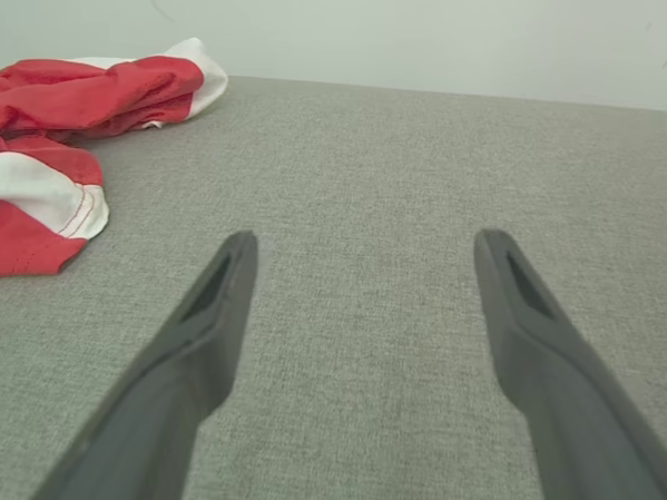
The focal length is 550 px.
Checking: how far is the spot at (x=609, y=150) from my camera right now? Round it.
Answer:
14 inches
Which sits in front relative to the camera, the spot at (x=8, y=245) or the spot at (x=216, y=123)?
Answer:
the spot at (x=8, y=245)
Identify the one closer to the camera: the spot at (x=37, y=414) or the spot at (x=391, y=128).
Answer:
the spot at (x=37, y=414)
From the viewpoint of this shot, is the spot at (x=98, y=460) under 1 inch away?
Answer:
no
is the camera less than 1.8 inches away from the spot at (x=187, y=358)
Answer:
no
